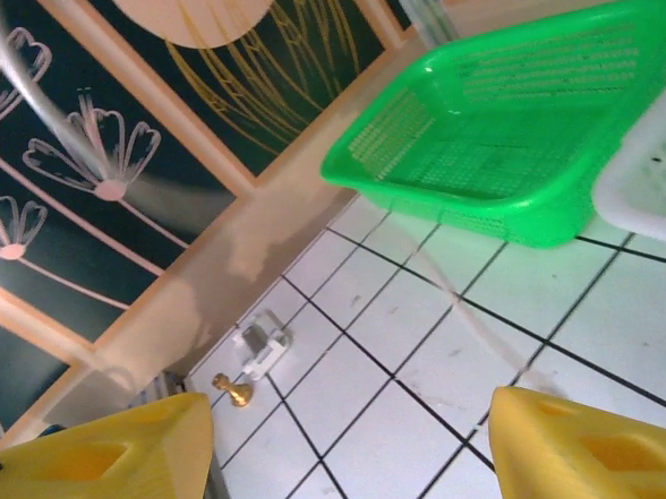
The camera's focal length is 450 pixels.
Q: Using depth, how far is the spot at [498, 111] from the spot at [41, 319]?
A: 27.2 in
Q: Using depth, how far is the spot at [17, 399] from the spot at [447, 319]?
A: 24.4 in
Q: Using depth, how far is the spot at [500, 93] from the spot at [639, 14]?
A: 7.8 in
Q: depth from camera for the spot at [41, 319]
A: 24.6 in
